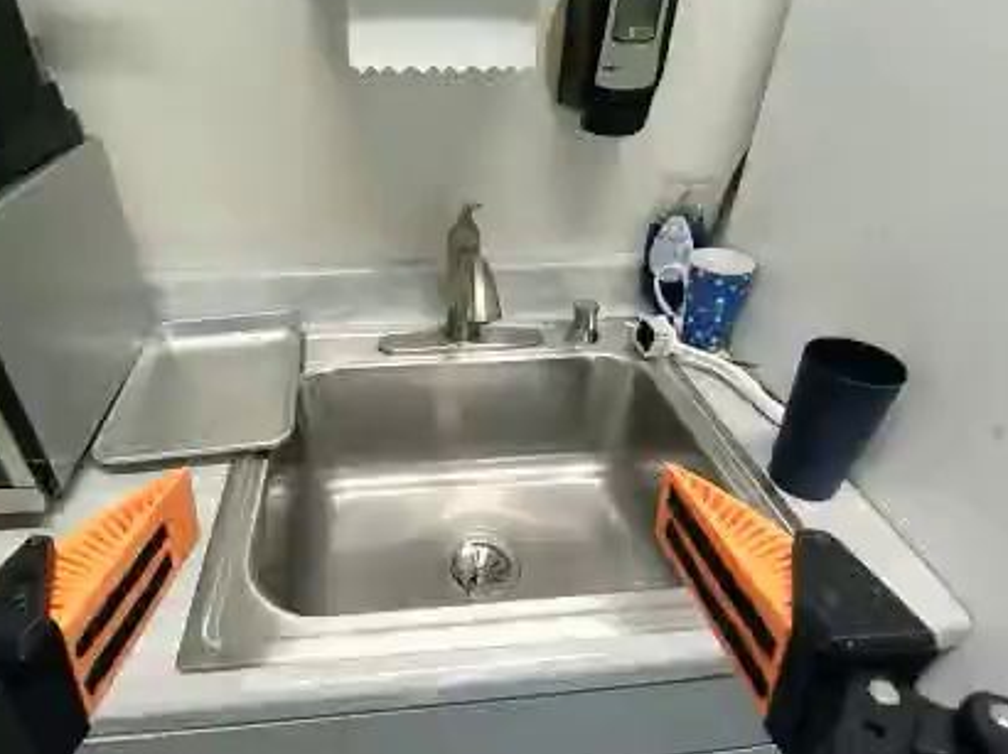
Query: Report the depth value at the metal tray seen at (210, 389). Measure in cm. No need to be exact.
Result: 82cm
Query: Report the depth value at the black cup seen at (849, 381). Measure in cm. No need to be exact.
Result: 56cm
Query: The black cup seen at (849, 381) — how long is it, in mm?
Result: 176mm
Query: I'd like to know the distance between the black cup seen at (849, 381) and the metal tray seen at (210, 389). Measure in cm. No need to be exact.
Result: 76cm
